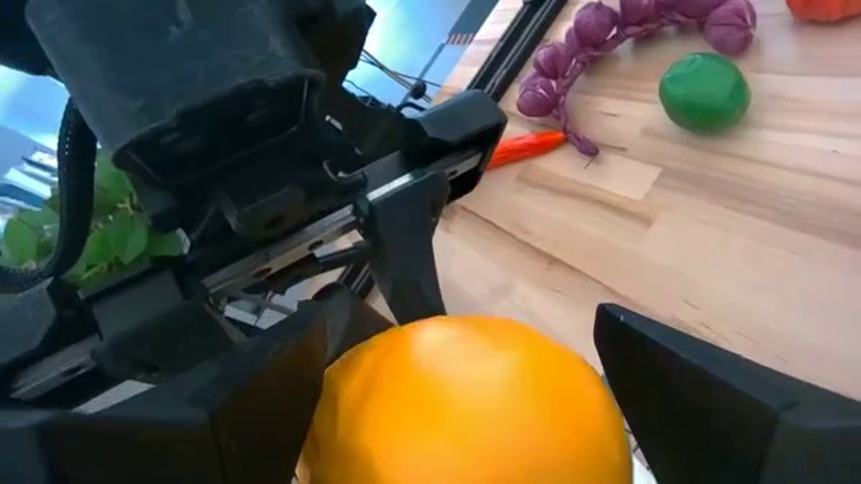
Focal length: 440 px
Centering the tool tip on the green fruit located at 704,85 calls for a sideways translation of 24 centimetres right.
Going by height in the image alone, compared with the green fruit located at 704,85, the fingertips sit lower.
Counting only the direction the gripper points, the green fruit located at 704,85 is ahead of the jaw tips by 33 centimetres.
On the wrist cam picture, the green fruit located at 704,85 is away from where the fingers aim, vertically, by 5 centimetres up.
